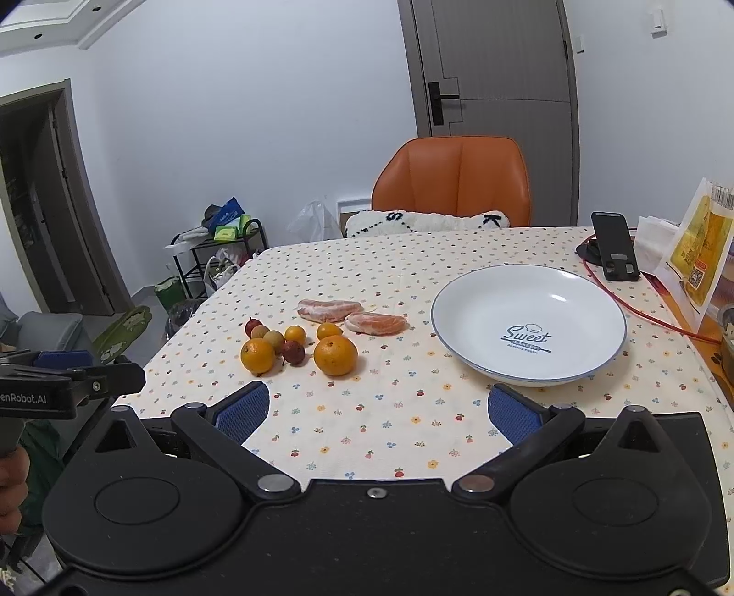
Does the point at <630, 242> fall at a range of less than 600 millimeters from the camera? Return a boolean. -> True
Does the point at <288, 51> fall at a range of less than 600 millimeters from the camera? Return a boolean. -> False
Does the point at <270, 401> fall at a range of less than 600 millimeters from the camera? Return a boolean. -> True
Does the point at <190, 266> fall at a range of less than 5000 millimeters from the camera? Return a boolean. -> True
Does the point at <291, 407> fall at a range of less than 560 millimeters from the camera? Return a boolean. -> True
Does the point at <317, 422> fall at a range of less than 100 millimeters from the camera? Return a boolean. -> False
